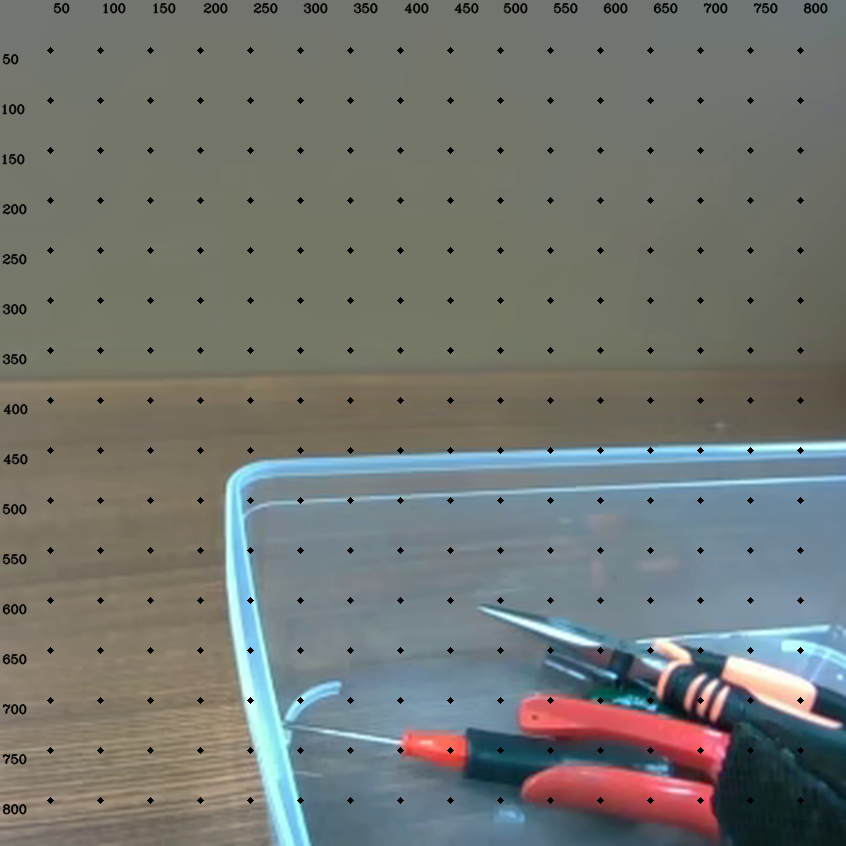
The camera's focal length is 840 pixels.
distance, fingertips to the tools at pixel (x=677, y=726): 264 millimetres
